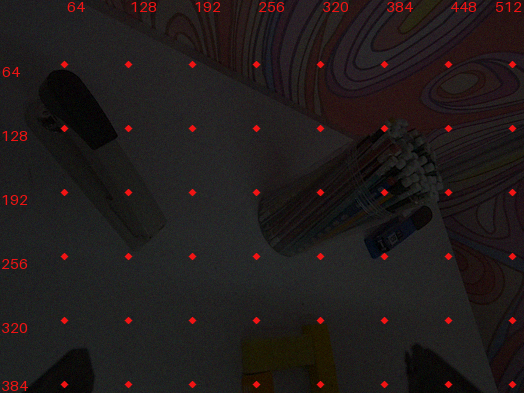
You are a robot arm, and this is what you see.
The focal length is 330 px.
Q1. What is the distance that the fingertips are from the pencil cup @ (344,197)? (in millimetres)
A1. 241mm.

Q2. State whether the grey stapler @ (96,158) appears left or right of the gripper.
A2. Left.

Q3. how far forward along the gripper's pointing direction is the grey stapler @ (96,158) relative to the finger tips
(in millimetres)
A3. 179mm.

